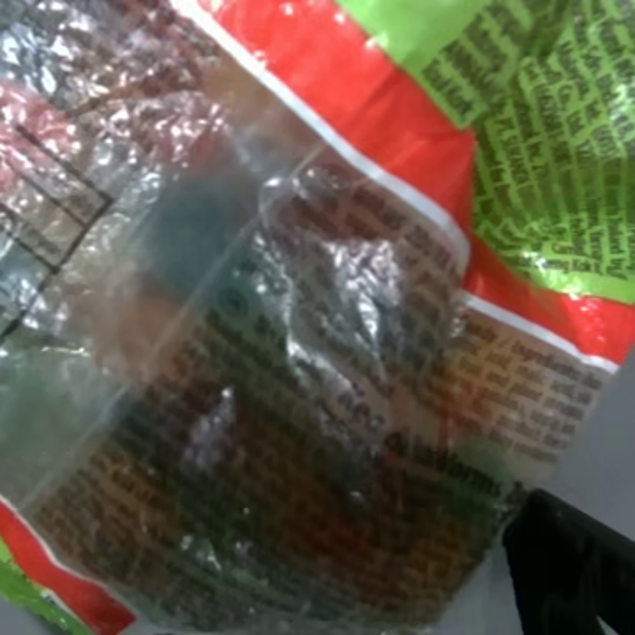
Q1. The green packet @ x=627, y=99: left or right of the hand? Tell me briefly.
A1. From the hand's current position, the green packet @ x=627, y=99 is to the right.

